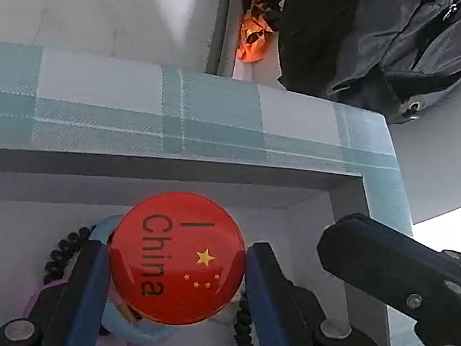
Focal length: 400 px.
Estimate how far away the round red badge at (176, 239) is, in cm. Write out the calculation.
Actual size: about 4.1 cm
Endpoints: (176, 192), (176, 324)
Size in the image = 324 - 192 = 132 px
Depth = focal length * actual size / size in the image = 400 * 4.1 / 132 = 12.4 cm
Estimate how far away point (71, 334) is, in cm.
7.8
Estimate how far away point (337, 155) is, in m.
0.28
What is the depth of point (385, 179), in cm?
29.9
